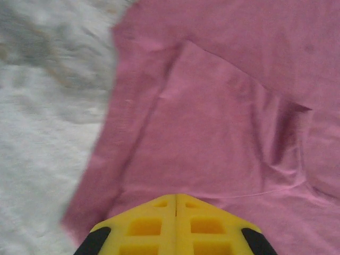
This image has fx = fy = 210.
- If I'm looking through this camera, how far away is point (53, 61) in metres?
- Approx. 0.200 m.
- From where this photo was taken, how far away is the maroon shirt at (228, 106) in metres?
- Approx. 0.220 m.
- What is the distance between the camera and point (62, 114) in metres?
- Approx. 0.201 m.
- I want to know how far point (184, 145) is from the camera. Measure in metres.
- Approx. 0.215 m.
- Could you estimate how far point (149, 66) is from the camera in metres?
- Approx. 0.211 m.
